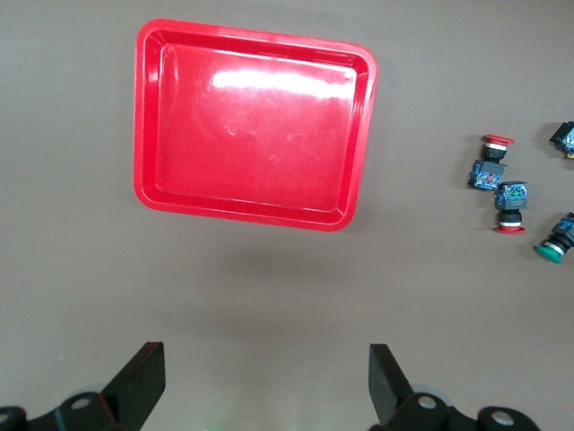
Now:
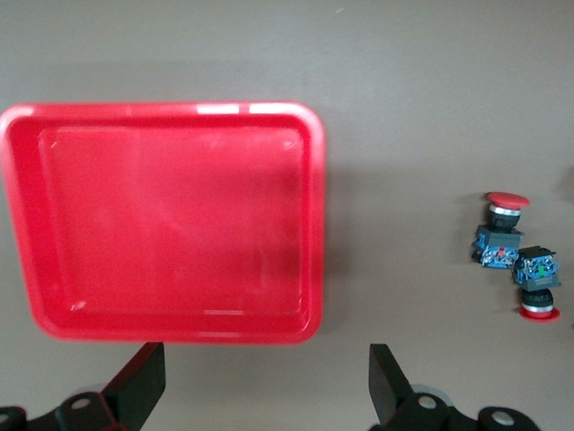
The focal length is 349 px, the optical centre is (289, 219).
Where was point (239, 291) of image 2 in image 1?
[292, 190]
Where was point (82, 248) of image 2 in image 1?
[176, 141]
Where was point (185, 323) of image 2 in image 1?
[248, 209]
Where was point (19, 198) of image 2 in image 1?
[143, 92]
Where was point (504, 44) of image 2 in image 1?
[511, 26]
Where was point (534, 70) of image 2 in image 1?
[529, 48]
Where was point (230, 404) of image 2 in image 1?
[270, 283]
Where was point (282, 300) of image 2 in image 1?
[324, 201]
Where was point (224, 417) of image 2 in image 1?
[263, 294]
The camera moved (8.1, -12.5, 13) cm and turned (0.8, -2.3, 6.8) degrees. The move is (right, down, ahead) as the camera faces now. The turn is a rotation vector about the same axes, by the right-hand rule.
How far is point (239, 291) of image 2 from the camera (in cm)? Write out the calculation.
Match in image 1: (292, 190)
Lens distortion: small
Corrected for the turn = (292, 190) rotated by (-0.8, 2.3, -6.8) degrees = (303, 194)
Disparity in y = 194 - 291 = -97 px
Pixels from centre = 194 - 219 = -25 px
Depth = (focal length * move down - pixels from centre * move ahead) / disparity = (349 * (-12.5) - (-25) * 13) / (-97) = (-4362.5 - (-325)) / (-97) = -4037.5 / (-97) = 41.6 cm
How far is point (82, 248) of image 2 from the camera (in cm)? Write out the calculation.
Match in image 1: (176, 141)
Lens distortion: small
Corrected for the turn = (176, 141) rotated by (-0.8, 2.3, -6.8) degrees = (184, 160)
Disparity in x = 184 - 82 = 102 px
Pixels from centre = 184 - 289 = -105 px
Depth = (focal length * move right - pixels from centre * move ahead) / disparity = (349 * 8.1 - (-105) * 13) / 102 = (2826.9 - (-1365)) / 102 = 4191.9 / 102 = 41.1 cm
